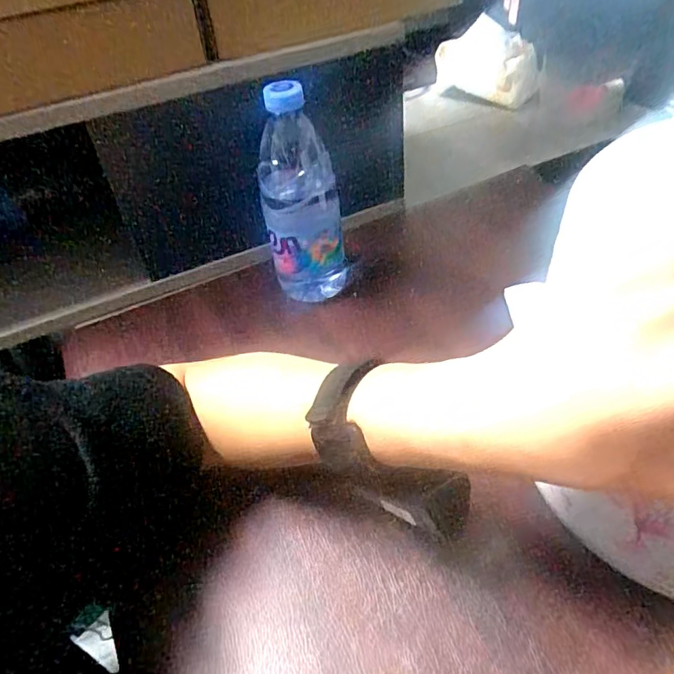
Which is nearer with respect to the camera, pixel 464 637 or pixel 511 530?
pixel 464 637

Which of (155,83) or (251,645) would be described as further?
(155,83)

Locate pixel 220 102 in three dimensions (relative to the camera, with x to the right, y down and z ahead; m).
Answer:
(-0.097, -0.195, 0.439)

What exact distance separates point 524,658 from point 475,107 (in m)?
0.805

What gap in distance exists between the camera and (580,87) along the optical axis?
80.7cm

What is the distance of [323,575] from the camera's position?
1.099ft

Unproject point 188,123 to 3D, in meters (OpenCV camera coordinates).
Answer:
(-0.124, -0.178, 0.442)

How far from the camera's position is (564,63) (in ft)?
2.689

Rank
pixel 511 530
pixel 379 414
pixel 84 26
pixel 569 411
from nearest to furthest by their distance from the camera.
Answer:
1. pixel 569 411
2. pixel 379 414
3. pixel 511 530
4. pixel 84 26

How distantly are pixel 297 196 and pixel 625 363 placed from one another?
35.4cm

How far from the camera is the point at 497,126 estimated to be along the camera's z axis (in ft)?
2.890

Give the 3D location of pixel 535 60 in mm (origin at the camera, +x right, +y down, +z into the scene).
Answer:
(309, -430, 822)

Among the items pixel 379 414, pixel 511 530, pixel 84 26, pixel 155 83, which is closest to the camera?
pixel 379 414

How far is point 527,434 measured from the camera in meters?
0.201

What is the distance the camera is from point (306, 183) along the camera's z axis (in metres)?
0.470

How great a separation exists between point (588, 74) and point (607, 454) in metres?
0.814

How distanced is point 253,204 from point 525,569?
40.3 cm

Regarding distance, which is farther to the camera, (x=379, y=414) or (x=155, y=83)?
(x=155, y=83)

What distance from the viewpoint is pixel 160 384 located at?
33.7cm

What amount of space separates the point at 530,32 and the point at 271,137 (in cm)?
64.4

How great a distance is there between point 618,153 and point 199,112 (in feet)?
1.057

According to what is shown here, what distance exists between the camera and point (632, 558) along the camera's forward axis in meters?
0.278

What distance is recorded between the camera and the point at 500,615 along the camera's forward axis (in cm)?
31.0
